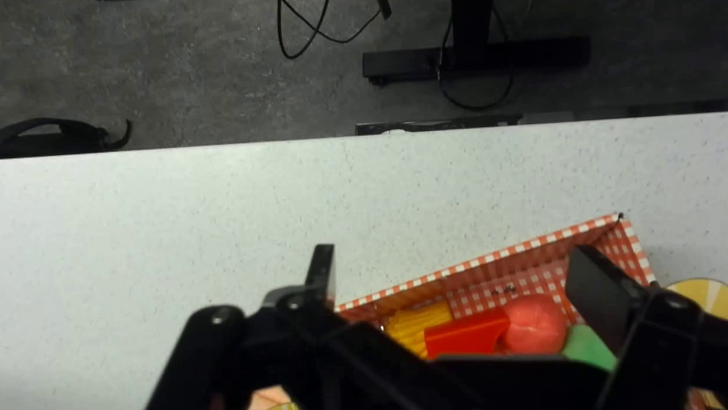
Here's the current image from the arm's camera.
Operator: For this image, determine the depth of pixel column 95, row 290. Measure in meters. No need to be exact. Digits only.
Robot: 0.49
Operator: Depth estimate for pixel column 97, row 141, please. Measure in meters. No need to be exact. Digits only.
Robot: 1.51
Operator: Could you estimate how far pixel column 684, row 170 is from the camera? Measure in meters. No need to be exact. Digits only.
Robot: 0.36
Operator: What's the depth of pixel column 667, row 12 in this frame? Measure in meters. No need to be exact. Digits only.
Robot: 1.14
